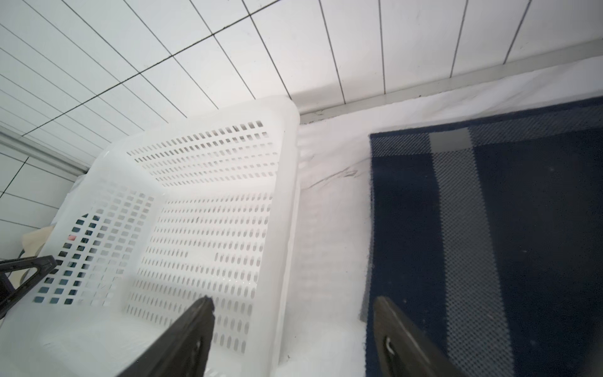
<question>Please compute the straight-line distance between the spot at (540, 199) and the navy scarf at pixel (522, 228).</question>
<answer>Approximately 2.6 centimetres.</answer>
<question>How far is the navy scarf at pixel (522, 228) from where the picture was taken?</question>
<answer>Approximately 15.5 centimetres.</answer>
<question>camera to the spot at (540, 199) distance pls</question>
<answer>Approximately 15.8 centimetres.</answer>
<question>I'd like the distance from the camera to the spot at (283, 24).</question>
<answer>Approximately 24.9 centimetres.</answer>
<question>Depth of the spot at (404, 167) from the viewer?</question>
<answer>Approximately 20.9 centimetres.</answer>
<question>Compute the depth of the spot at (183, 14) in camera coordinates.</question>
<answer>Approximately 25.8 centimetres.</answer>
